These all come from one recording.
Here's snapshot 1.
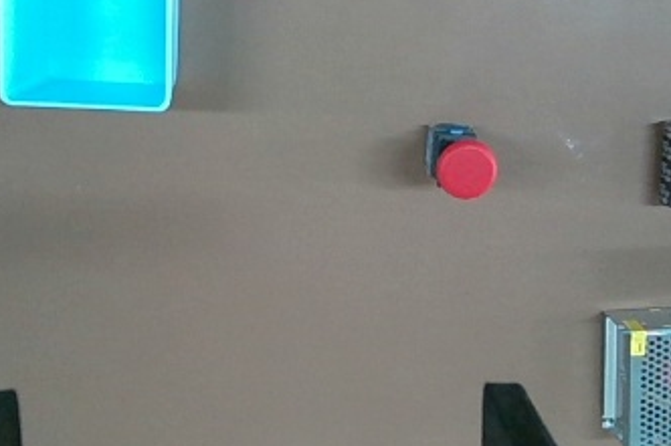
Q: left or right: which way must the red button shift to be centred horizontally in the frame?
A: Left.
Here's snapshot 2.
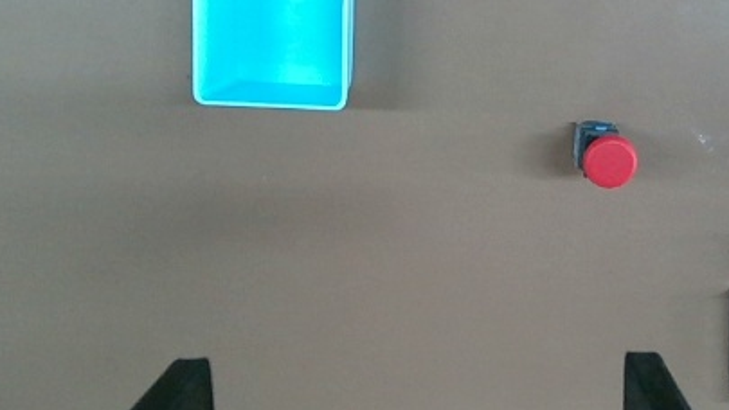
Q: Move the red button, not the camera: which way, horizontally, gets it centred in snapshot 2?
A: Left.
